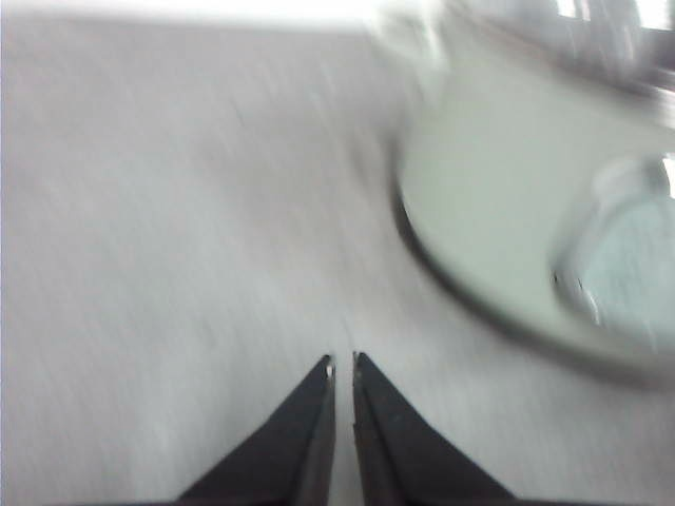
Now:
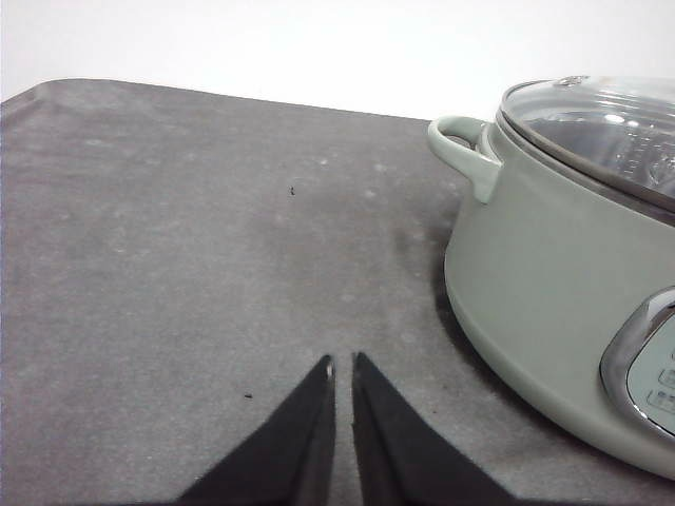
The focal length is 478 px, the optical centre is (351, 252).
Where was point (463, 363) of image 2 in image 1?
[426, 283]
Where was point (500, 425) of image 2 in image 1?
[464, 339]
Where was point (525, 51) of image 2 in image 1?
out of view
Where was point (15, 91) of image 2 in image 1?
out of view
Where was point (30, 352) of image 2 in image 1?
out of view
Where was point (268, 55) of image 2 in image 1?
out of view
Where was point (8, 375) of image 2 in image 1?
out of view
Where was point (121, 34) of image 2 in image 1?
out of view
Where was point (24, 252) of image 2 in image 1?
out of view
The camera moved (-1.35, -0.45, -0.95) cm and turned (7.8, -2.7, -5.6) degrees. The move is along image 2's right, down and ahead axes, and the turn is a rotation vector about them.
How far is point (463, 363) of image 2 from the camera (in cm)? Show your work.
Match in image 1: (426, 283)
Lens distortion: small
Without the rotation = (426, 283) rotated by (-7.8, 2.7, 5.6) degrees = (444, 358)
Disparity in x = 444 - 463 = -19 px
Pixels from centre = 444 - 351 = 93 px
Depth = (focal length × move right - pixels from centre × move ahead) / disparity = (478 × (-1.35) - 93 × (-0.95)) / (-19) = (-645.3 - (-88.35)) / (-19) = -556.95 / (-19) = 29.3 cm
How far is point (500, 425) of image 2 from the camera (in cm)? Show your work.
Match in image 1: (464, 339)
Lens distortion: small
Without the rotation = (464, 339) rotated by (-7.8, 2.7, 5.6) degrees = (480, 422)
Disparity in x = 480 - 500 = -20 px
Pixels from centre = 480 - 351 = 129 px
Depth = (focal length × move right - pixels from centre × move ahead) / disparity = (478 × (-1.35) - 129 × (-0.95)) / (-20) = (-645.3 - (-122.55)) / (-20) = -522.75 / (-20) = 26.1 cm
